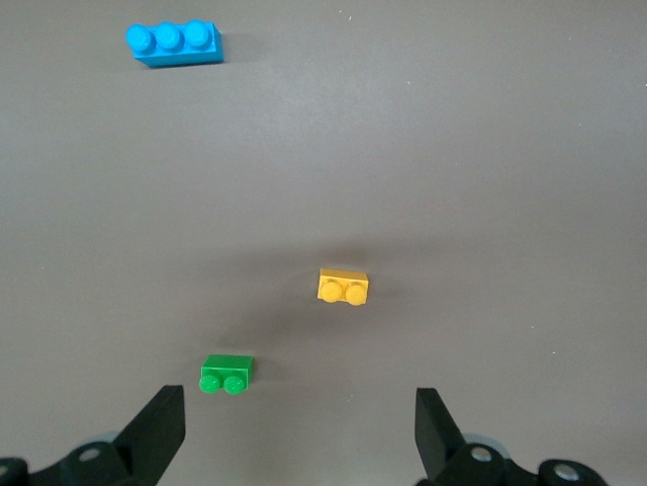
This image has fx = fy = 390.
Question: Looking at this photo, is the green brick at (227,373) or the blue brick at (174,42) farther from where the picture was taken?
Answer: the green brick

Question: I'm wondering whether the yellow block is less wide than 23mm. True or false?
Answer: false

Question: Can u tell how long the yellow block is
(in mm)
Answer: 62mm

